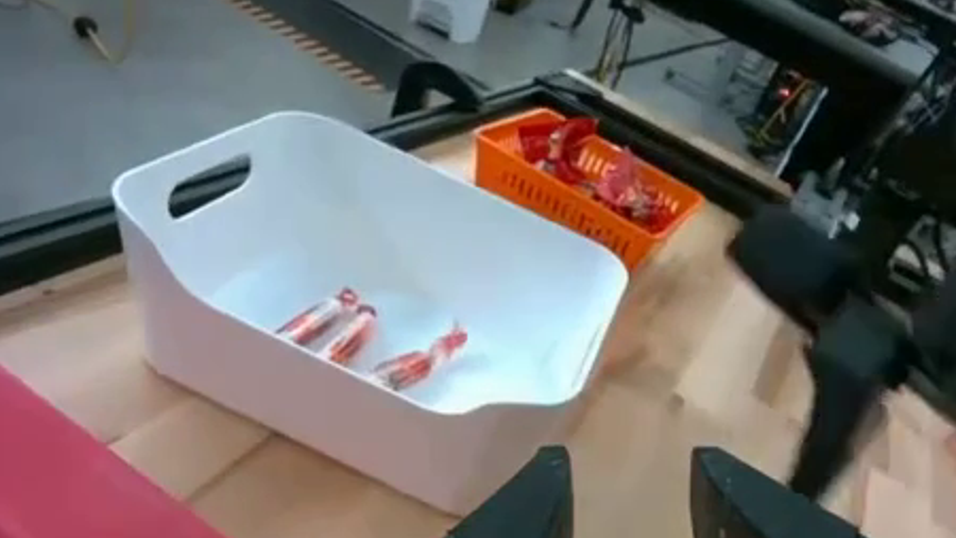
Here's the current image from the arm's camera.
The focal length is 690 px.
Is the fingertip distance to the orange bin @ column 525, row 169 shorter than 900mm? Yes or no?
Yes
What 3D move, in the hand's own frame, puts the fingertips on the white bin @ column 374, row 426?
89mm left; 64mm down; 150mm forward
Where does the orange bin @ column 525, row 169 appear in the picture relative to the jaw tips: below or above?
Above
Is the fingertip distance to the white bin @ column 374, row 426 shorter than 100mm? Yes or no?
No
